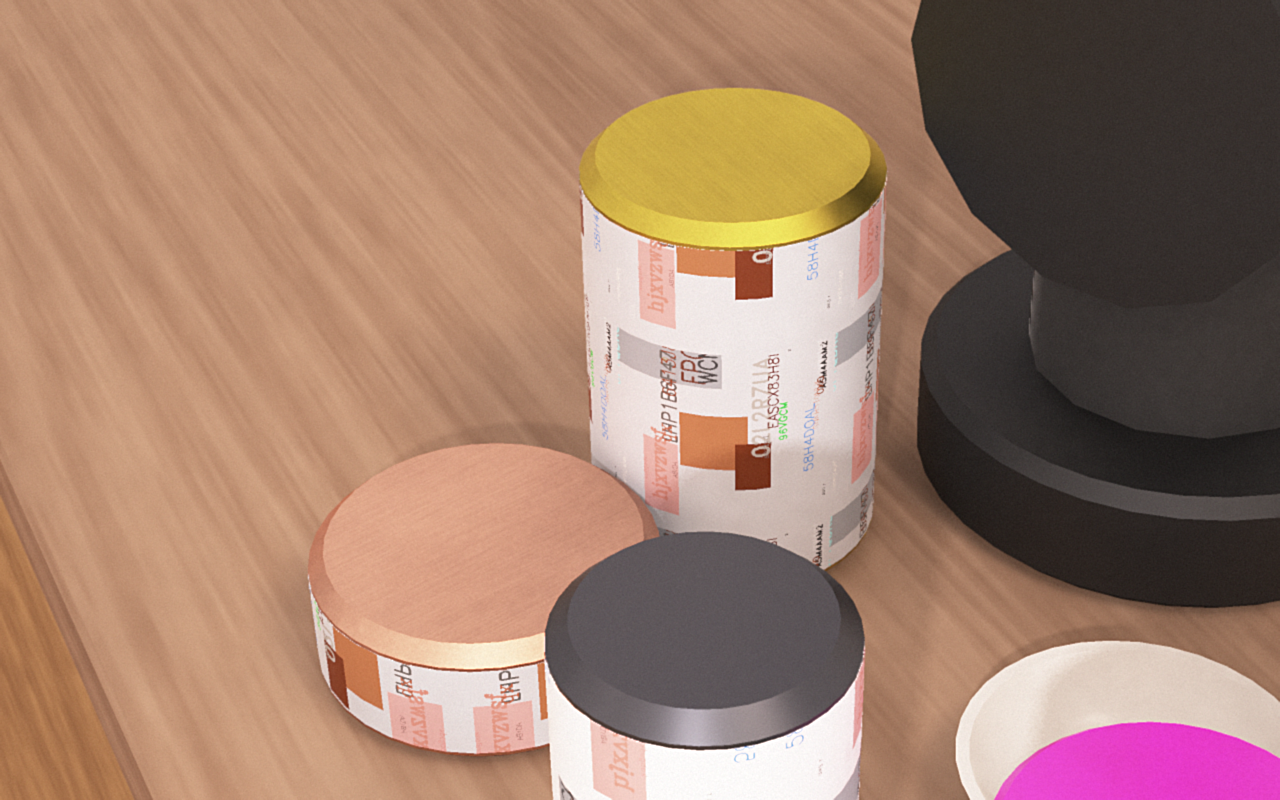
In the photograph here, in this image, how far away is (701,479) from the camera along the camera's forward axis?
57.3 centimetres

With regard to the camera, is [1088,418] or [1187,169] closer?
[1187,169]

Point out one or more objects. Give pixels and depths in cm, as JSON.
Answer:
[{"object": "can", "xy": [737, 315], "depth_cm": 54.5}]

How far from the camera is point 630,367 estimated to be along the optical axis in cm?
56.5

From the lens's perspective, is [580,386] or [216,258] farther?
[216,258]

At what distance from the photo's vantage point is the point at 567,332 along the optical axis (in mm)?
699

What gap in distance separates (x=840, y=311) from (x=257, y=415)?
19.4 centimetres

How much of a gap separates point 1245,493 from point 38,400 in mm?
339

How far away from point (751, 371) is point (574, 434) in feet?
0.372

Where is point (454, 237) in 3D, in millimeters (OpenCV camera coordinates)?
(-59, -52, 746)

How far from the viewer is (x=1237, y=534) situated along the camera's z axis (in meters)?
0.571

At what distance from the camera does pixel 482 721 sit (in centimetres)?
54.0

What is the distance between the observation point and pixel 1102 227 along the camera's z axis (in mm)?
548

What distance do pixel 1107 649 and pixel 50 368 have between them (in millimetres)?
324

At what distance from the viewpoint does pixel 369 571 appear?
55.4cm

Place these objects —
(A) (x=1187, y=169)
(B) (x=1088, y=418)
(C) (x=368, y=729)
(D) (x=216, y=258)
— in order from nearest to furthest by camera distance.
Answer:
(A) (x=1187, y=169) → (C) (x=368, y=729) → (B) (x=1088, y=418) → (D) (x=216, y=258)

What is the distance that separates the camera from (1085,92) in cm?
53.3

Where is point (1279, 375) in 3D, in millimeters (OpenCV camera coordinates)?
(159, -6, 582)
